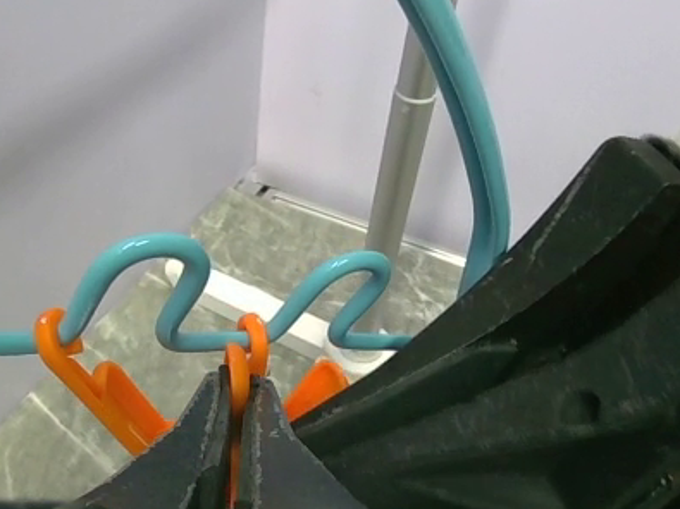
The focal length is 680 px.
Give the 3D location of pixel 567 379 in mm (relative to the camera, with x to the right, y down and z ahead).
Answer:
(47, 26, 143)

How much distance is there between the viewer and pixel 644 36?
581mm

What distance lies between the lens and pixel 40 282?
46.7 cm

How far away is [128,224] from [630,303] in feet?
1.556

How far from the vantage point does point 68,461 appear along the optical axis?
1.470 feet

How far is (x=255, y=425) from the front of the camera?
109 mm

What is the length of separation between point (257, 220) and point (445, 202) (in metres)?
0.198

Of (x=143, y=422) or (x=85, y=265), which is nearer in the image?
(x=143, y=422)

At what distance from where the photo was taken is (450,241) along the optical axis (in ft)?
2.471

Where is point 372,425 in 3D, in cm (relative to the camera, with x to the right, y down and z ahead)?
(0.8, 4.0, 15.7)

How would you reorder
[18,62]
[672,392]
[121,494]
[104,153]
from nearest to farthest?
1. [121,494]
2. [672,392]
3. [18,62]
4. [104,153]

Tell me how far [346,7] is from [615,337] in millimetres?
569

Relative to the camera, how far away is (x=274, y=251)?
0.662 metres

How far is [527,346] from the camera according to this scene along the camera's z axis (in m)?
0.159

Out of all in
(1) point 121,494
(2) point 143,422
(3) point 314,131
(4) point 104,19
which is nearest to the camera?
(1) point 121,494

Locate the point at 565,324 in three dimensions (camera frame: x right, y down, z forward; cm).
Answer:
(5.1, 1.6, 15.7)

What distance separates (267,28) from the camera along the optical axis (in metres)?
0.690

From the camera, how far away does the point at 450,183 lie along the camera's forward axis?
71.5cm

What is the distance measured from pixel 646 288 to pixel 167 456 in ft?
0.360

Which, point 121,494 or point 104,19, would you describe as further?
point 104,19

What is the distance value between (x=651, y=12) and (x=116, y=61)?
41.6 cm

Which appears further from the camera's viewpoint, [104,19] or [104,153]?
[104,153]

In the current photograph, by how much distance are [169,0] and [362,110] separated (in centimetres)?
24.6
